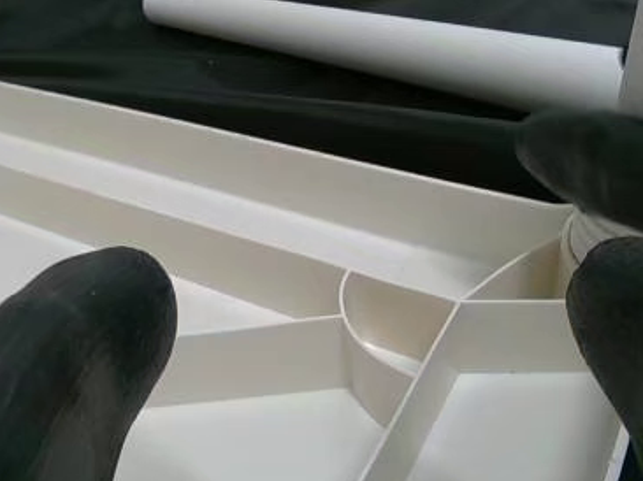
Seen from the camera, the point at 489,102 lies at a depth of 12.7 inches.
Relative to the camera, the point at 501,385 sits at a depth of 7.8 inches.
In camera coordinates, the point at 109,420 has a depth of 3.1 inches.
The camera's distance to the point at 259,190 is greater than its distance to the point at 552,285 by 2.9 inches.
Ranking the point at 480,302 and the point at 324,290 by depth, the farther comes out as the point at 324,290.
Taking depth into account, the point at 489,102 and the point at 480,302 are 6.2 inches apart.
